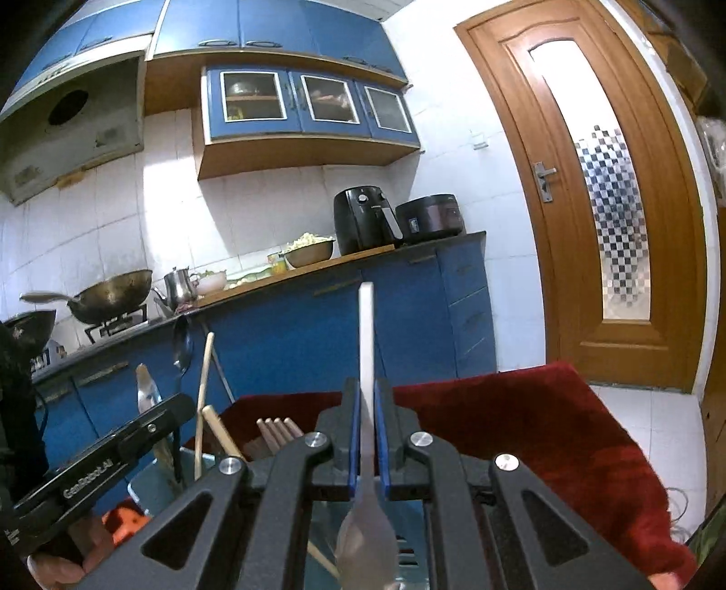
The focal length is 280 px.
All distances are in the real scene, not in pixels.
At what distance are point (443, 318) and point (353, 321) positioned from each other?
0.434 m

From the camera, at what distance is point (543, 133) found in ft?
2.693

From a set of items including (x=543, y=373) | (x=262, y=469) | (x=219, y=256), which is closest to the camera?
(x=262, y=469)

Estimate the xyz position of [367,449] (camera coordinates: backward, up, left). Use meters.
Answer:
(-0.099, -0.052, -0.001)

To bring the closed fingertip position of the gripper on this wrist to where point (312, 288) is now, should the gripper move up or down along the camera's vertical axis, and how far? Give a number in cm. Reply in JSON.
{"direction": "up", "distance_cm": 10.7}

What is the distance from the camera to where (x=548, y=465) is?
0.173m

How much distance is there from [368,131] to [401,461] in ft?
4.387

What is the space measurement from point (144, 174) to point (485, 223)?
1583 millimetres

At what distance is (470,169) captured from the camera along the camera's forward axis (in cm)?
116.6

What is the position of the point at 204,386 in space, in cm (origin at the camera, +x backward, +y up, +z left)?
(-16.8, -5.0, 11.2)

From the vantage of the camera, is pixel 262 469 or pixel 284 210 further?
pixel 284 210

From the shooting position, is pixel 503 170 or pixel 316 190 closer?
pixel 503 170

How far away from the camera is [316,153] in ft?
3.620

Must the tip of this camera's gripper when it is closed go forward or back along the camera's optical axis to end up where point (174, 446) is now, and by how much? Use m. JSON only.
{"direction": "forward", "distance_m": 0.020}

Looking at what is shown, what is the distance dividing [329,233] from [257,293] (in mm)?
779

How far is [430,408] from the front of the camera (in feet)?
1.076

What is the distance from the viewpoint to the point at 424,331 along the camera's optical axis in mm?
1007

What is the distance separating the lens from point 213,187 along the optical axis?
3.191ft

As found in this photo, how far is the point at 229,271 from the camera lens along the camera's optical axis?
41.01 inches

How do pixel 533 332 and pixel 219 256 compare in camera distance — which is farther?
pixel 533 332

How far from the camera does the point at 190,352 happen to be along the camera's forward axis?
16.4cm

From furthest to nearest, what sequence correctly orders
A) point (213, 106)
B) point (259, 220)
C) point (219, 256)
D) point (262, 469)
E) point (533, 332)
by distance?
point (533, 332), point (259, 220), point (219, 256), point (213, 106), point (262, 469)

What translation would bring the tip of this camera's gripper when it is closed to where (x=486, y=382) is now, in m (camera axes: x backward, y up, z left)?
(-0.214, -0.055, -0.164)

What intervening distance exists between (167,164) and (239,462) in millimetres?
1297

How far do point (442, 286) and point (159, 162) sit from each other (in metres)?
1.317

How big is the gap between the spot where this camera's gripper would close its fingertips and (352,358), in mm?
690

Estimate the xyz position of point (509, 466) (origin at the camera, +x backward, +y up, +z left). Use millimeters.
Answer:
(-63, -44, -42)
